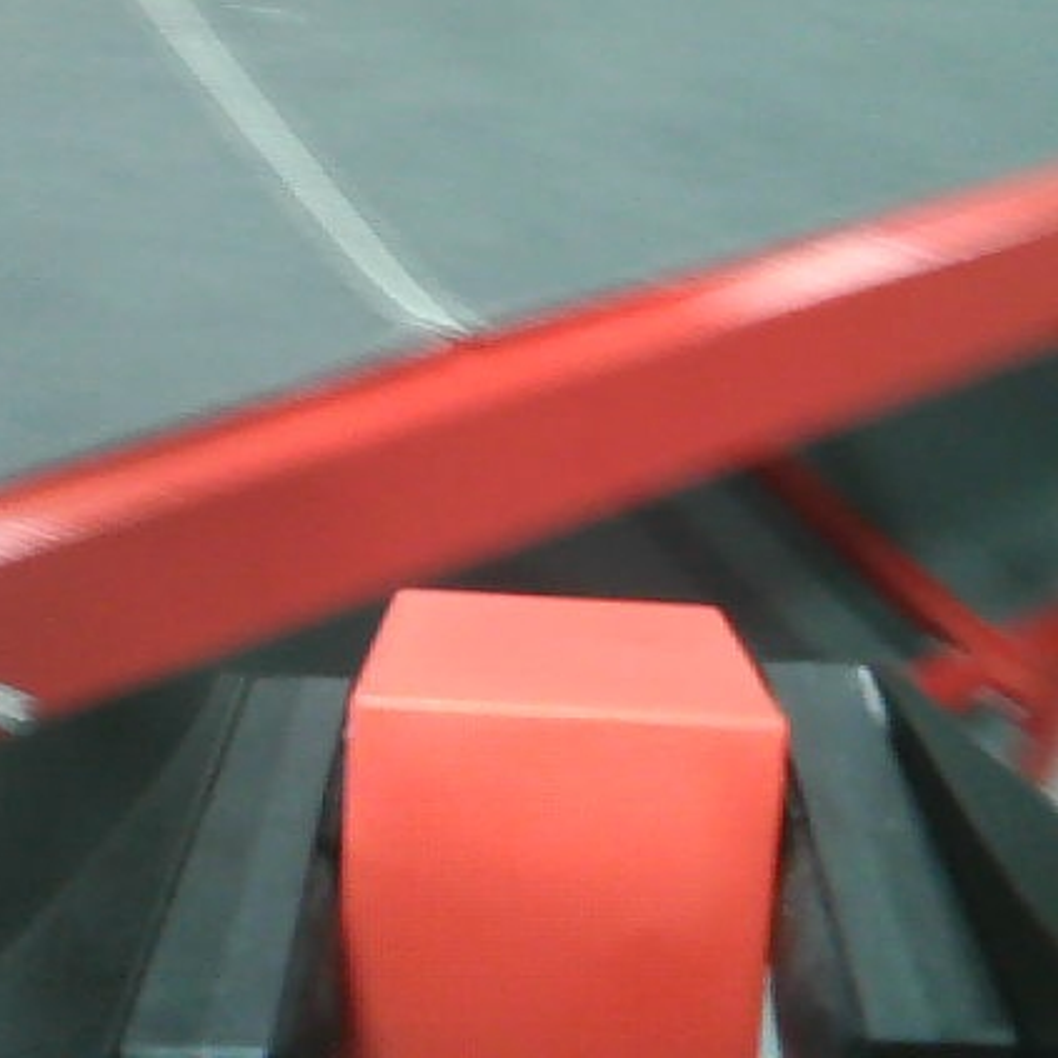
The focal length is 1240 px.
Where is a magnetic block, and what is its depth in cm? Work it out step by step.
Pixel: (566, 764)
Edge pixels: (343, 825), (779, 825)
Apparent size = 779 - 343 = 436 px
True size ≈ 3.3 cm
Depth = focal length × true size / apparent size = 1240 × 3.3 / 436 = 9.4 cm
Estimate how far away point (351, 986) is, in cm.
8.2
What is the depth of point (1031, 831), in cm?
8.4
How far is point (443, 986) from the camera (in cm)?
9.4
